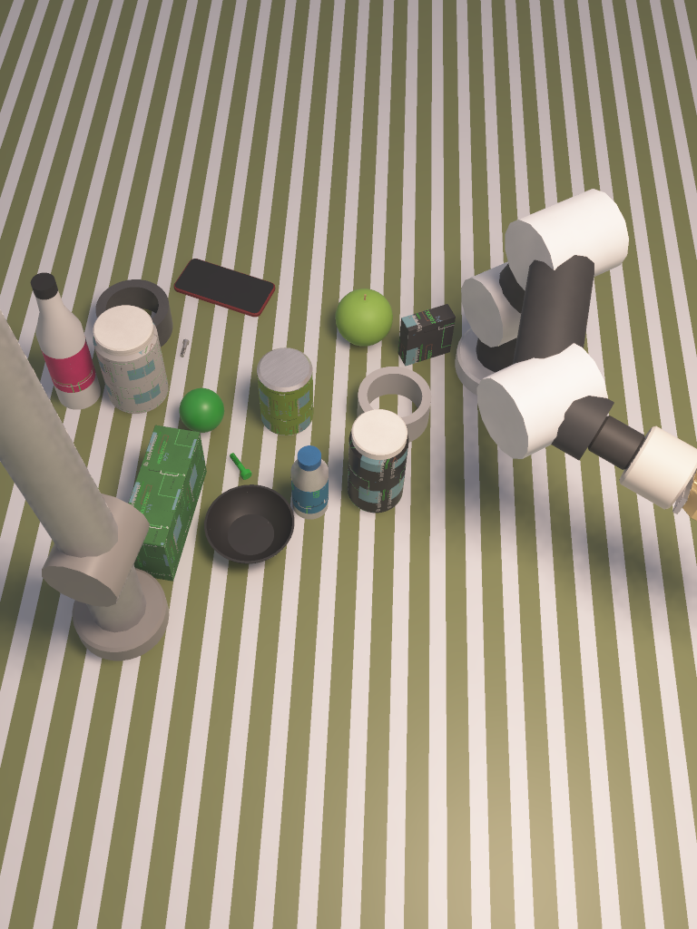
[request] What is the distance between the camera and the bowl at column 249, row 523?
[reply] 1.38 m
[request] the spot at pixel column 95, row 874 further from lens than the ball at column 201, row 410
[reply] no
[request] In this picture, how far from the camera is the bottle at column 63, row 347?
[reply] 1.36 m
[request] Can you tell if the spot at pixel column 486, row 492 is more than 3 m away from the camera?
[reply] no
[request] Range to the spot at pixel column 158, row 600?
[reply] 1.28 m
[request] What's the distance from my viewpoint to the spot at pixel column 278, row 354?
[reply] 1.40 m
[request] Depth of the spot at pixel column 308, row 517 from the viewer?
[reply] 1.39 m
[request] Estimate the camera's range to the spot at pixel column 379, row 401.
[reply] 1.50 m
